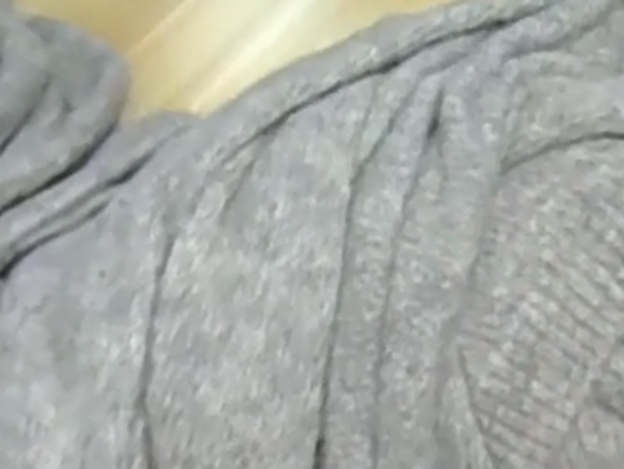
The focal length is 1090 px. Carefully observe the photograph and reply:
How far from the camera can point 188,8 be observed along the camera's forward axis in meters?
0.808

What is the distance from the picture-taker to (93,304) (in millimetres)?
475

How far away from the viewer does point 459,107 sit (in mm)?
499

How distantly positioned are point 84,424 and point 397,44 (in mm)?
231

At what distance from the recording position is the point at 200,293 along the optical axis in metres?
0.470

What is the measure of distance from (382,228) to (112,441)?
5.44 inches

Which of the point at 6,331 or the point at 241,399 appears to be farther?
the point at 6,331

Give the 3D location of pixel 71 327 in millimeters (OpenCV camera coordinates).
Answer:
(-103, 40, 481)

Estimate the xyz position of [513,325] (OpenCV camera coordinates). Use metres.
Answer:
(0.085, 0.038, 0.462)

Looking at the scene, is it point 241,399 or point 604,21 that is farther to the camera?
point 604,21

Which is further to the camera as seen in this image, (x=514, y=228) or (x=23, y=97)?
(x=23, y=97)

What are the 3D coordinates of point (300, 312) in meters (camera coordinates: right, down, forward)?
(-0.005, 0.032, 0.454)

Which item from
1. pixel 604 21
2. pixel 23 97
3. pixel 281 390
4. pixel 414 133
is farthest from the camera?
pixel 23 97

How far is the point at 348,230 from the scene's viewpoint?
1.530 ft

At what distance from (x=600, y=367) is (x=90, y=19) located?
1.632 feet

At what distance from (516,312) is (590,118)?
11.1 centimetres

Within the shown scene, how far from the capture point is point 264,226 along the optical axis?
18.66 inches

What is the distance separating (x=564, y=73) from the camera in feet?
1.760

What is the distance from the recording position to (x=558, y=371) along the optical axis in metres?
0.460

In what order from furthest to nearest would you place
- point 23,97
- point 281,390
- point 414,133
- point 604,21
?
1. point 23,97
2. point 604,21
3. point 414,133
4. point 281,390

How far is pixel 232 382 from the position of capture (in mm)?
453

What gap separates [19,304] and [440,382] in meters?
0.207
